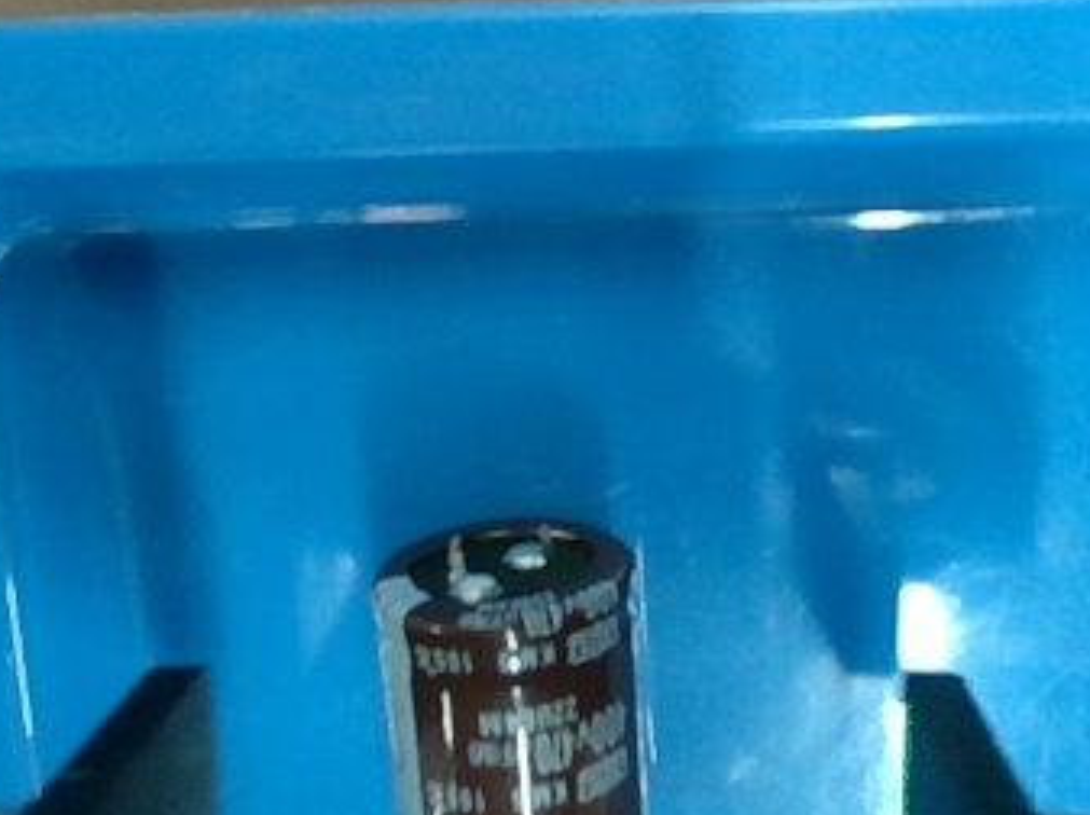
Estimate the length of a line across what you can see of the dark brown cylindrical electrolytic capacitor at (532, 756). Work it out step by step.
Real span ~ 2.7 cm
Endpoints: (395, 764), (637, 751)
Apparent span = sqrt((637 - 395)**2 + (764 - 751)**2) = 242 px
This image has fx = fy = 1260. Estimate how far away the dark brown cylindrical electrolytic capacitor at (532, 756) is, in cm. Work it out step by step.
Depth = focal length * real span / apparent span = 1260 * 2.7 / 242 = 14.1 cm
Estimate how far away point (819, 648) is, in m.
0.163
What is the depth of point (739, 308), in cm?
15.4
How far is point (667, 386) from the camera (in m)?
0.156
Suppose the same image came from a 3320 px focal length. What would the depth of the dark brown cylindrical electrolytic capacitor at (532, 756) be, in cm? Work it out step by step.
Depth = focal length * real span / apparent span = 3320 * 2.7 / 242 = 37.0 cm
